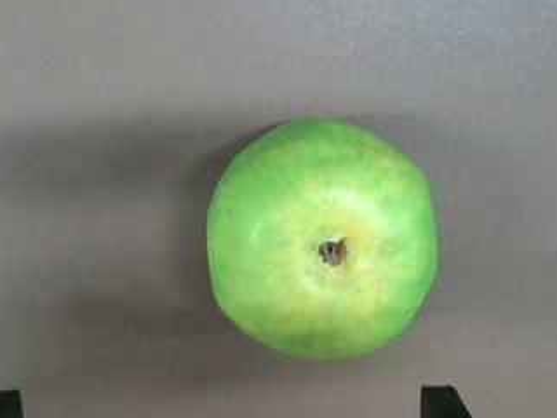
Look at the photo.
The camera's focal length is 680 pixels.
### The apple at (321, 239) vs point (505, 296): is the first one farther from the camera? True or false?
false

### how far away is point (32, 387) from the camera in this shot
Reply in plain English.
Maybe 284 mm.

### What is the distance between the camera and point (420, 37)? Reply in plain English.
Approximately 248 mm.

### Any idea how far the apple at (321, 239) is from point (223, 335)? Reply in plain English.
Estimated: 93 mm.

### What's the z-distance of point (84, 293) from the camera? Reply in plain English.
I'd estimate 274 mm.

